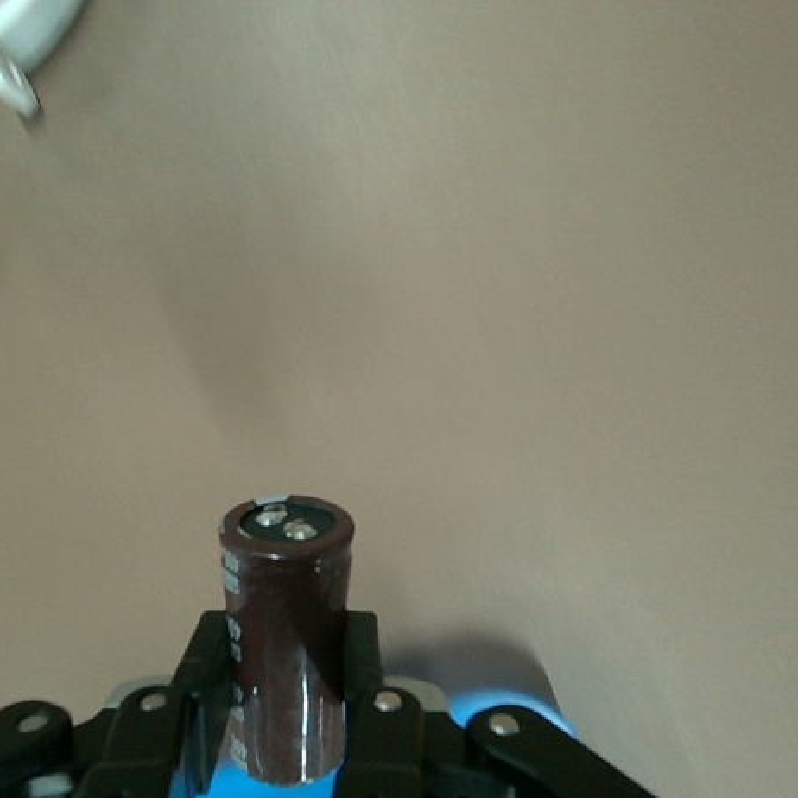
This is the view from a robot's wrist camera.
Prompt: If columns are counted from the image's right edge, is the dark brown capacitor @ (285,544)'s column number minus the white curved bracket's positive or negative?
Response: negative

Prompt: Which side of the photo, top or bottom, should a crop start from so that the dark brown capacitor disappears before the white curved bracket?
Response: bottom

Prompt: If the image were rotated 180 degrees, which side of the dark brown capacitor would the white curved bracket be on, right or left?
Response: right

